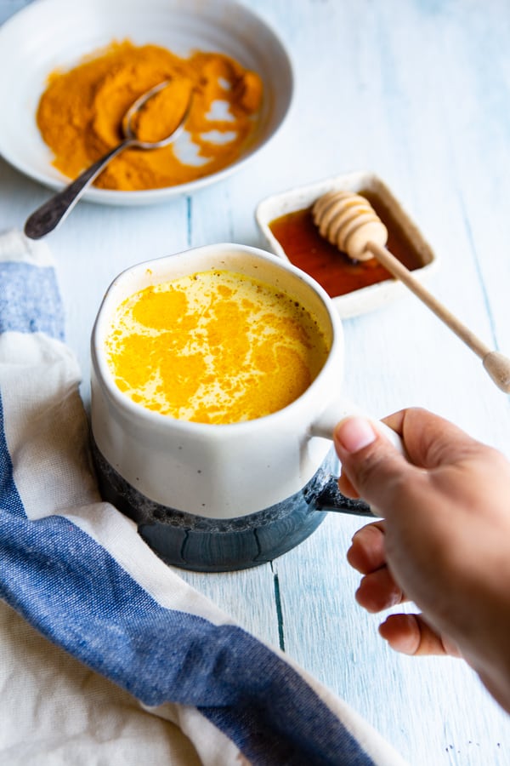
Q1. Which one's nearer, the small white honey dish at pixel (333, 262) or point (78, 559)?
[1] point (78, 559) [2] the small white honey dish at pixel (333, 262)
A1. [1]

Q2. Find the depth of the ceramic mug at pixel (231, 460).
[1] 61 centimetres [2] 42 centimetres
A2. [2]

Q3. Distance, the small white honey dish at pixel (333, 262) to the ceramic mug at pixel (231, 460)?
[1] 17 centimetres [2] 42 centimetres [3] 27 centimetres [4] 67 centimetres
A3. [1]

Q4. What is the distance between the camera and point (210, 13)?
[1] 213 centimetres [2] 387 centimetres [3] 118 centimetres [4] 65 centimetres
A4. [4]

